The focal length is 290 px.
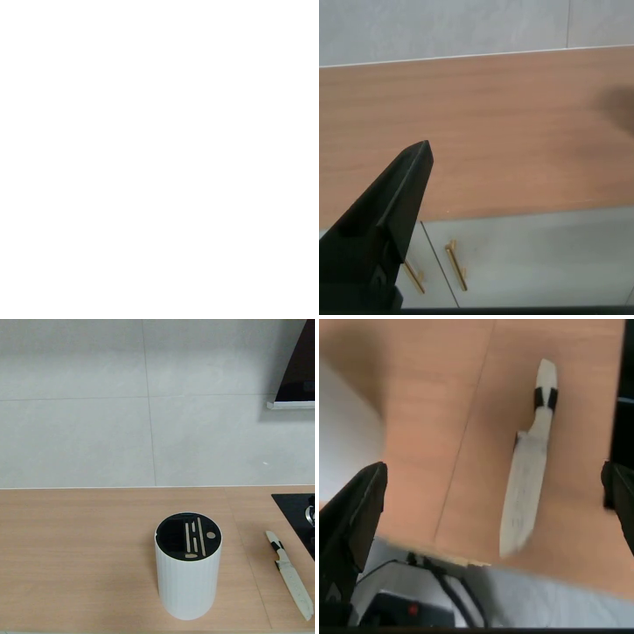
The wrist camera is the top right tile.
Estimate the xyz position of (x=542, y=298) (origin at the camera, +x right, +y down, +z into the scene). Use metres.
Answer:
(0.152, 0.326, 0.630)

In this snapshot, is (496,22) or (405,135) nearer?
(405,135)

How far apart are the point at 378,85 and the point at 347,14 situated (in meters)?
0.225

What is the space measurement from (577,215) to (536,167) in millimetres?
99

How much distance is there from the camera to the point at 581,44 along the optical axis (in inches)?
32.31

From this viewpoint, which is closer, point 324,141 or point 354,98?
point 324,141

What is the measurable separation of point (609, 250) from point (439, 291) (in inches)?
13.53

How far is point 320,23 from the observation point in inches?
32.62

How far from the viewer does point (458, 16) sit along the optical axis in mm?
790

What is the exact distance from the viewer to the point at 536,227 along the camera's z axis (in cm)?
41.8

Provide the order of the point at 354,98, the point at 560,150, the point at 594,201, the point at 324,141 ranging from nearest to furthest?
the point at 594,201 → the point at 560,150 → the point at 324,141 → the point at 354,98

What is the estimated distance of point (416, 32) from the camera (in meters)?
0.826

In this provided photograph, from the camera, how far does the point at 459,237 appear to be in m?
0.433

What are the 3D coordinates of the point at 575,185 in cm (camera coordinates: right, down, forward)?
(14.7, 4.2, 40.3)

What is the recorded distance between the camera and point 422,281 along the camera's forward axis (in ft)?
1.785

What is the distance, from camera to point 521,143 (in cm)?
49.7

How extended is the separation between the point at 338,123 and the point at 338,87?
187 mm

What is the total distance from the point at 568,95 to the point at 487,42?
34.5 centimetres

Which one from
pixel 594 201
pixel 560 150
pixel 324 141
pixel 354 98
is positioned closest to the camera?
pixel 594 201

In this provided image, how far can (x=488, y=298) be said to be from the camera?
0.616 m

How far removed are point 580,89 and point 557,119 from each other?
0.143m

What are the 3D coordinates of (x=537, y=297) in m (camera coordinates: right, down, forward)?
(0.138, 0.319, 0.623)

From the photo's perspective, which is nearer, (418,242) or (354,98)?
(418,242)
